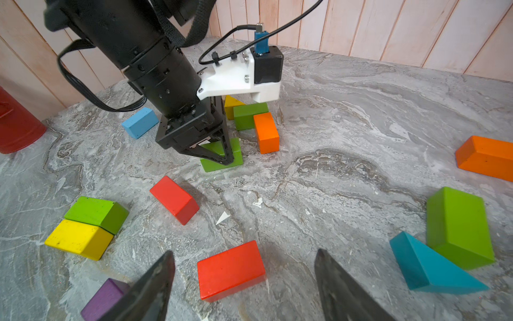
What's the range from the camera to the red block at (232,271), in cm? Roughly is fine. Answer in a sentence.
The red block at (232,271) has a depth from the camera of 16 centimeters.

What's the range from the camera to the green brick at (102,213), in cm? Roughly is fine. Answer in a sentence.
The green brick at (102,213) has a depth from the camera of 22 centimeters.

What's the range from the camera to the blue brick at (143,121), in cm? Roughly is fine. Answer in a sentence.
The blue brick at (143,121) has a depth from the camera of 35 centimeters.

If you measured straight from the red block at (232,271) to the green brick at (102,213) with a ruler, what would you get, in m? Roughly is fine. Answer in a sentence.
The direct distance between the red block at (232,271) and the green brick at (102,213) works out to 0.18 meters.

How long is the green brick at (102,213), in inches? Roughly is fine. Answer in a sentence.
At its longest, the green brick at (102,213) measures roughly 3 inches.

